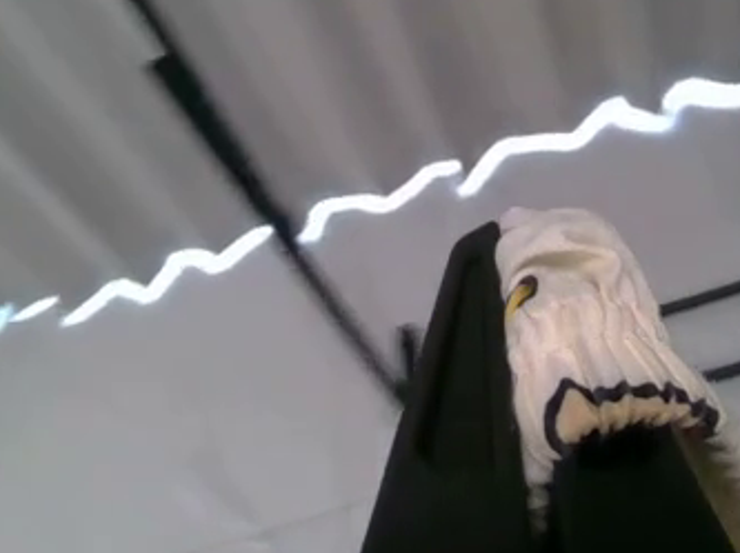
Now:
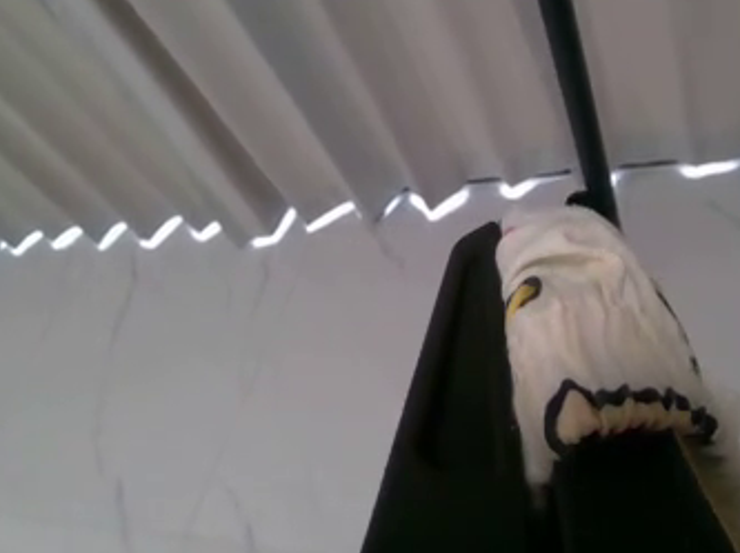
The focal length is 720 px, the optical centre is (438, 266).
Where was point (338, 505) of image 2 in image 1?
[103, 536]
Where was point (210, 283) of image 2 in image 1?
out of view
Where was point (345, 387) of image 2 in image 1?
[92, 426]
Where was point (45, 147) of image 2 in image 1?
out of view
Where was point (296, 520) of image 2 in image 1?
out of view
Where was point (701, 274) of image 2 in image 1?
[403, 226]
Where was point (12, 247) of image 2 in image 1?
out of view
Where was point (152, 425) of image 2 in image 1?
out of view
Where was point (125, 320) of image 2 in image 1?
out of view
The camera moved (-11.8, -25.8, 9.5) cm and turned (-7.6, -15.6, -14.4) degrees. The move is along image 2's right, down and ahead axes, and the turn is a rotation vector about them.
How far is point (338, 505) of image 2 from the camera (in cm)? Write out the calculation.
Same point in image 1: (103, 536)
Lens distortion: small
Without the rotation = (103, 536) rotated by (7.6, 15.6, 14.4) degrees = (287, 357)
Parallax in y = 357 - 505 = -148 px
Pixels from centre = 357 - 266 = 91 px
Depth = (focal length · move down - pixels from centre · move ahead) / parallax = (720 · (-25.8) - 91 · 9.5) / (-148) = (-18576 - 864.5) / (-148) = -19440.5 / (-148) = 131.4 cm
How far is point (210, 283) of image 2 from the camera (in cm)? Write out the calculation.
Same point in image 1: out of view, so can't triangulate
Depth ≈ 177.1 cm
